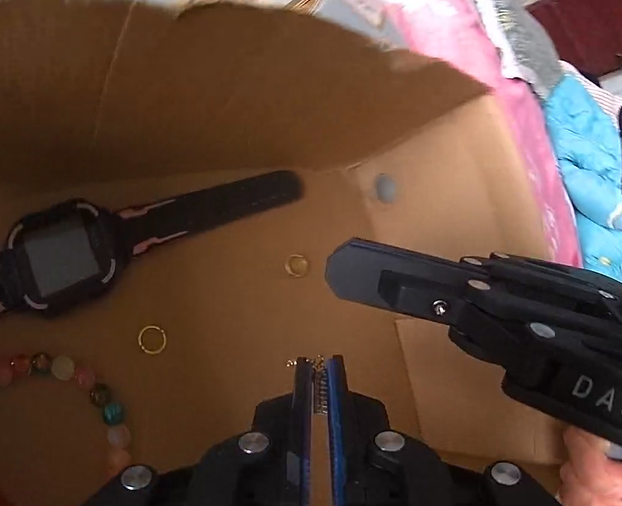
**Locate the black watch with one point.**
(61, 264)

